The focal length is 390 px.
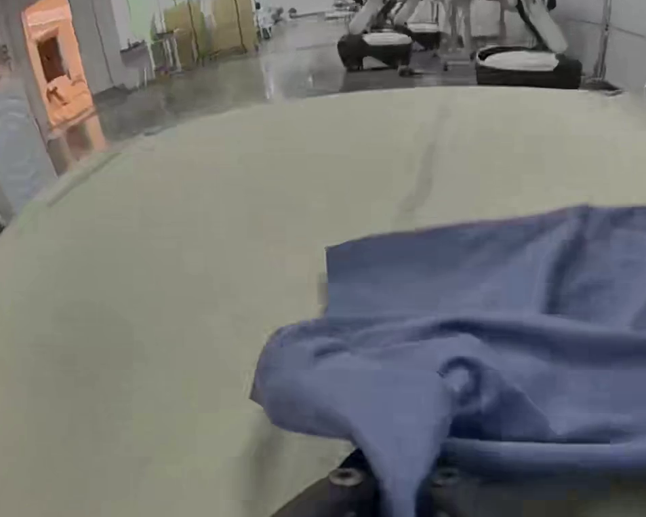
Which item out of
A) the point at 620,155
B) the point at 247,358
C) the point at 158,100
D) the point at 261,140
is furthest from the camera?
the point at 158,100

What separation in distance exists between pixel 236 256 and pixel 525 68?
2.416 metres

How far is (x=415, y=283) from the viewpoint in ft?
1.012

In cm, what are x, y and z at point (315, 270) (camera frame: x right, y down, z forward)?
(-0.7, 1.1, 36.4)

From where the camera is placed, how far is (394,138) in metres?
0.620

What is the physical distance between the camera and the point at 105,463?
0.779 feet

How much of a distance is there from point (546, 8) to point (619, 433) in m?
2.752

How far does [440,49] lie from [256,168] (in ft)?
14.955

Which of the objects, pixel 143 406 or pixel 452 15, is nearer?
pixel 143 406

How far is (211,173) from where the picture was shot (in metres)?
0.622

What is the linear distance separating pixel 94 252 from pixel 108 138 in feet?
12.631

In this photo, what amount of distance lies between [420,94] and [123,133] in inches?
143.74

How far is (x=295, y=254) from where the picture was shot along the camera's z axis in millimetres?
391

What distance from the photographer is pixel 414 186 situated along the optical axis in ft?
1.542

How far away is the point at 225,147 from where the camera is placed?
724 mm

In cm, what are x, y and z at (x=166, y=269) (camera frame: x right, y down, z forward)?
(-17.8, 1.0, 41.8)

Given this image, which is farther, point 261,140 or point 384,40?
point 384,40

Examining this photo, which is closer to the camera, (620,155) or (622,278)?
(622,278)

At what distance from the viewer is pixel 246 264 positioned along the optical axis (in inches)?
15.48

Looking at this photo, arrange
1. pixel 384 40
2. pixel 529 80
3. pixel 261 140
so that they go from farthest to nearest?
pixel 384 40 → pixel 529 80 → pixel 261 140

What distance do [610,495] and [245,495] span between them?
20.7 centimetres

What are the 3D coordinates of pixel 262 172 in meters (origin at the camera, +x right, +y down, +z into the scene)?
(-0.094, -0.131, 0.581)

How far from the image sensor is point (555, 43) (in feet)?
6.507
